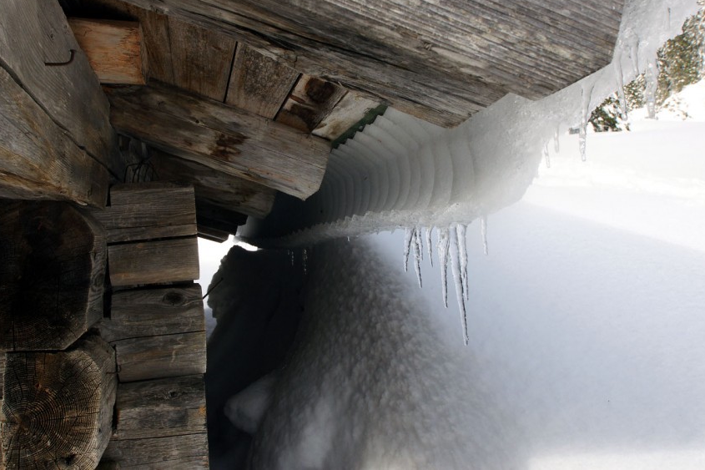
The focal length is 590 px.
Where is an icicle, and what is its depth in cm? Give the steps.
Location: (460, 270)
Edge pixels: (455, 224), (465, 344)
Apparent size = sqrt((465 - 455)^2 + (344 - 224)^2) = 120 px
Actual size ≈ 31.3 cm
Distance = focal length * actual size / apparent size = 590 * 31.3 / 120 = 153.9 cm
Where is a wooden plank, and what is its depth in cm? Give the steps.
Location: (222, 137)
Edge pixels: (110, 100), (324, 172)
Apparent size = sqrt((324 - 110)^2 + (172 - 100)^2) = 226 px
Actual size ≈ 53.8 cm
Distance = focal length * actual size / apparent size = 590 * 53.8 / 226 = 140.5 cm
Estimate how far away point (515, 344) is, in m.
1.639
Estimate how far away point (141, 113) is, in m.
1.378
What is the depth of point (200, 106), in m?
1.373
